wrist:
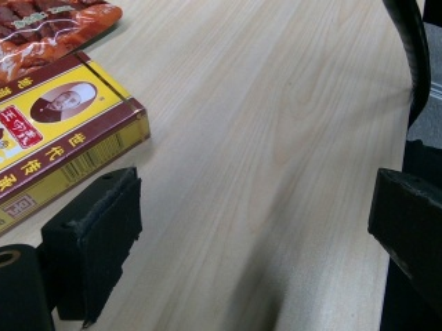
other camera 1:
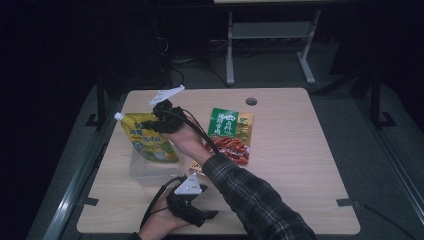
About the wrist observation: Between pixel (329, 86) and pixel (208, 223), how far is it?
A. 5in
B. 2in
A
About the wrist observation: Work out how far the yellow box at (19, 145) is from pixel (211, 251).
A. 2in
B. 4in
B
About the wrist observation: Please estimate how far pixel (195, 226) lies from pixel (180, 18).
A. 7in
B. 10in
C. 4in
A
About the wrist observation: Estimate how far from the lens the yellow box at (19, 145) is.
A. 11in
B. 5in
B
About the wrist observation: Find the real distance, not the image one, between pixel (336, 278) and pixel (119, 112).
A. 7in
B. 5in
B
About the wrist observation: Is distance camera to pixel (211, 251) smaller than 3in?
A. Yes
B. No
B
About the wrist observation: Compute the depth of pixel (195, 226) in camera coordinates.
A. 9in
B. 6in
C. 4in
B
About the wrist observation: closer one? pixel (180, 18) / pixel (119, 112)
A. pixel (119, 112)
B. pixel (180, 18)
A
